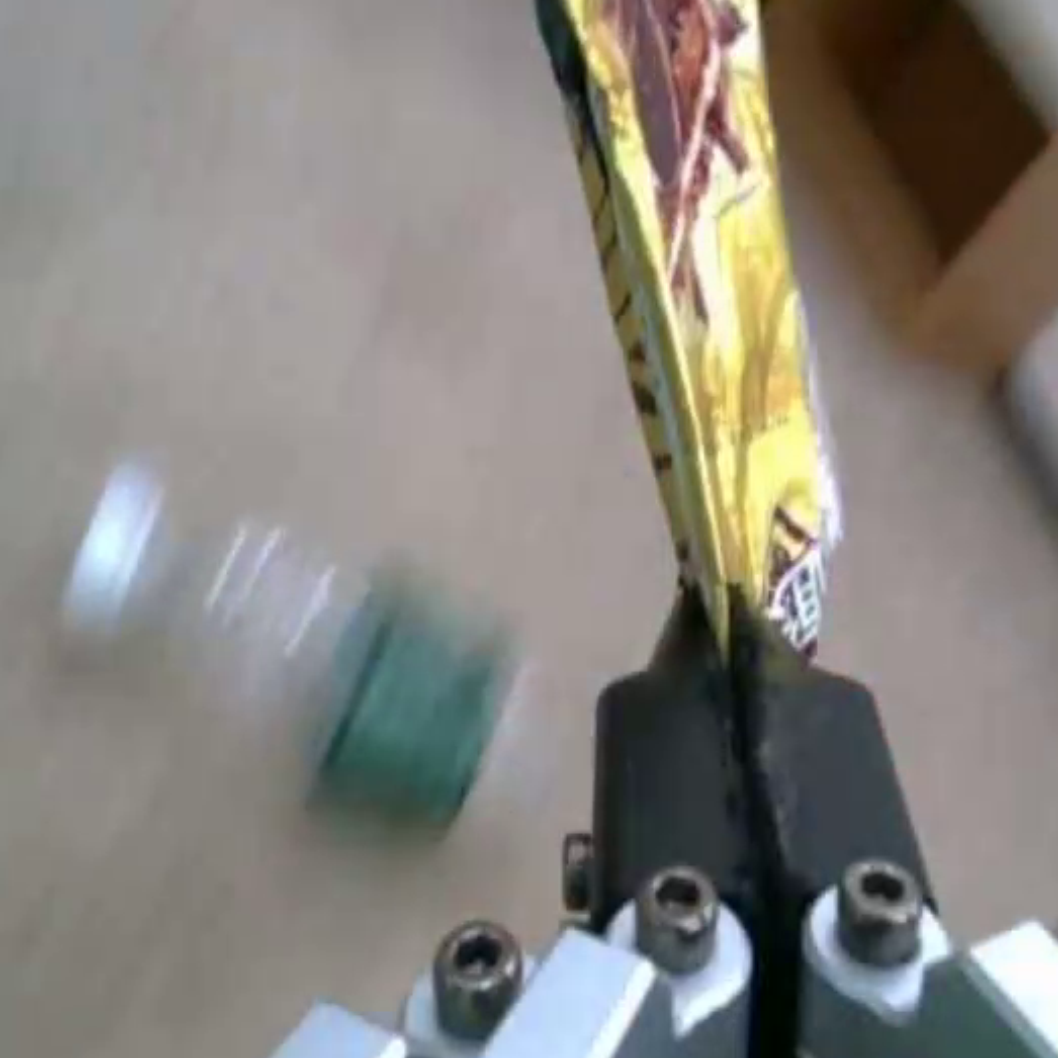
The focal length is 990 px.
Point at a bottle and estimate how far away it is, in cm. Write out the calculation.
Pixel: (391, 682)
Endpoints: (73, 569), (492, 736)
Apparent size = √((492 - 73)² + (736 - 569)²) = 451 px
Actual size ≈ 16.5 cm
Depth = focal length × actual size / apparent size = 990 × 16.5 / 451 = 36.2 cm
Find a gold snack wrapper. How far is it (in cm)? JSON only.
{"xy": [686, 304], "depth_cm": 13.4}
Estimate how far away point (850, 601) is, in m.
0.840
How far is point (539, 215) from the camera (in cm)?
78.5
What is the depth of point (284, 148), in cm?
58.9
